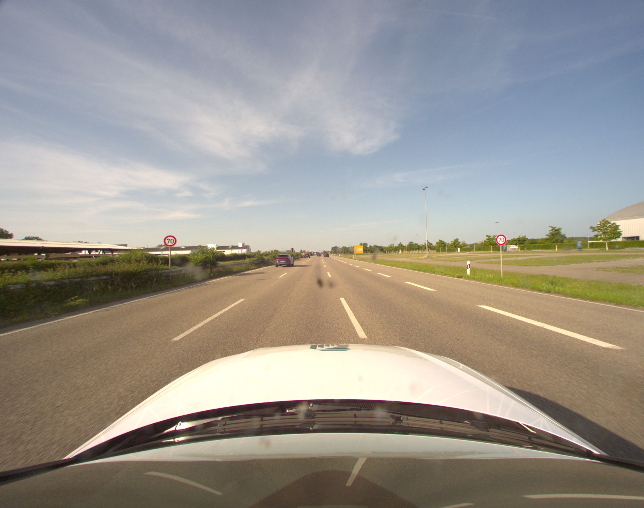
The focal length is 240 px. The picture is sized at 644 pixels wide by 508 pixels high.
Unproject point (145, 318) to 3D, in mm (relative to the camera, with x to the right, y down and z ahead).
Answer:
(-4358, 1568, 6064)

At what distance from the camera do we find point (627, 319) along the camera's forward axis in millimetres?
5240

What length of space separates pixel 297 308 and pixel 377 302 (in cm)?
250

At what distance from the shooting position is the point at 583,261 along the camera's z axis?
29.6m

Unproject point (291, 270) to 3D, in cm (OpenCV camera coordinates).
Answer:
(-288, 155, 2305)

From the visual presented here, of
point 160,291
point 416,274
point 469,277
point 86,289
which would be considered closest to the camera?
point 86,289

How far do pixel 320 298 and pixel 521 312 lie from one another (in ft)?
18.2

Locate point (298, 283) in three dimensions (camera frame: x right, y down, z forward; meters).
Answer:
(-1.22, 1.54, 12.67)

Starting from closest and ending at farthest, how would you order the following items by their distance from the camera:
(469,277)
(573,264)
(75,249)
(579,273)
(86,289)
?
1. (86,289)
2. (469,277)
3. (579,273)
4. (573,264)
5. (75,249)

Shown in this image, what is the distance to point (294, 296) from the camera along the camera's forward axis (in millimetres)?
8775

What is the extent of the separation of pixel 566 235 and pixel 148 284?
84.5 m

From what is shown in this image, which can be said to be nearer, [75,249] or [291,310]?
[291,310]

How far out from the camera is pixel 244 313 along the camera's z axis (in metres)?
6.37

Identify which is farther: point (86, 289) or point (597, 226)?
point (597, 226)

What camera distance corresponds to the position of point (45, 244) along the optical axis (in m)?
59.3

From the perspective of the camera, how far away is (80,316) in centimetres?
622

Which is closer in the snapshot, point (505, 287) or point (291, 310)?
point (291, 310)

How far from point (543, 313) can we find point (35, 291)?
43.8 feet

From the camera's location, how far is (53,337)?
468 centimetres

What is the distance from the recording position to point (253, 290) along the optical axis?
34.2ft

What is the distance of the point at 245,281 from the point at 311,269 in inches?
429

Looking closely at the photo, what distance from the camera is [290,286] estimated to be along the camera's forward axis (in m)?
11.7

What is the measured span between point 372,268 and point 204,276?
1512 cm
